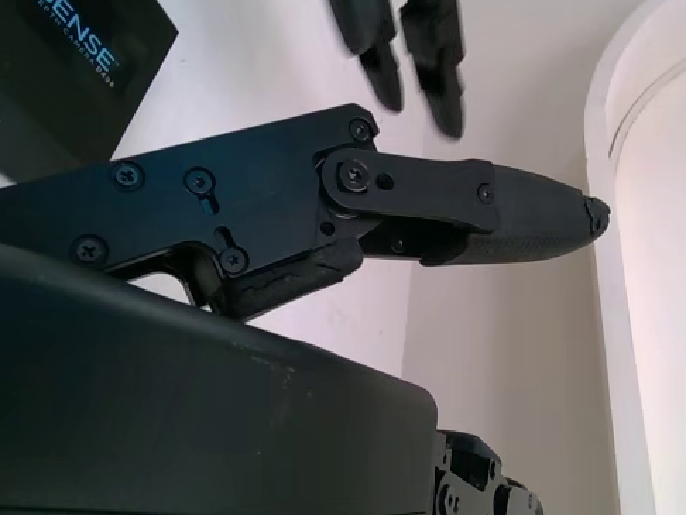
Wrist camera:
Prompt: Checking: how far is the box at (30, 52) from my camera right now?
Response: Approximately 198 millimeters

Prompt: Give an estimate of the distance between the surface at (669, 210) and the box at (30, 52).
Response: Approximately 955 millimeters

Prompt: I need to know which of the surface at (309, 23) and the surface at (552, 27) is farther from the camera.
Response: The surface at (552, 27)

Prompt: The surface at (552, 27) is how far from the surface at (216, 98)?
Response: Approximately 1048 millimeters

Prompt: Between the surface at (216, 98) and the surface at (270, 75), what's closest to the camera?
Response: The surface at (216, 98)

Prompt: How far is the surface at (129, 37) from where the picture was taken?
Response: Approximately 241 millimeters

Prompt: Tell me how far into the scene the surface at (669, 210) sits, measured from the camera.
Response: Approximately 889 millimeters

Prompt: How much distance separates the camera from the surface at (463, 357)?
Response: Approximately 934 millimeters

